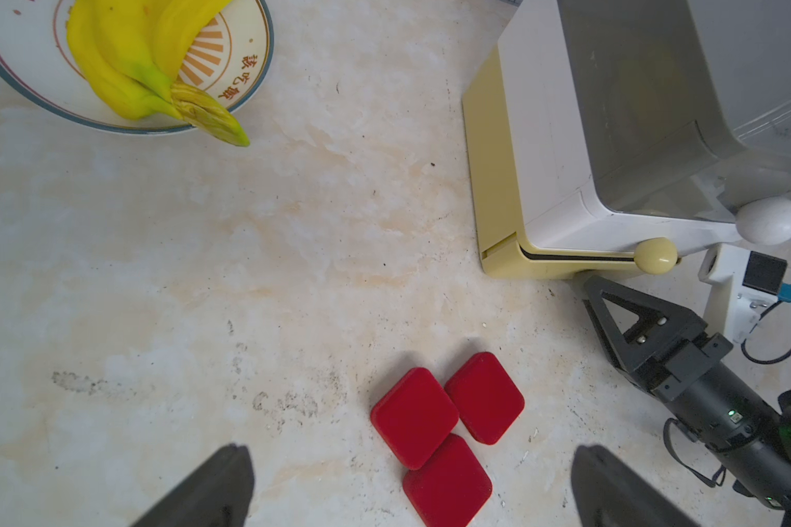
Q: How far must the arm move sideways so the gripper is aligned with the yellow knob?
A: right: 7.8 inches
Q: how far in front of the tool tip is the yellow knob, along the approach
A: approx. 7.2 inches
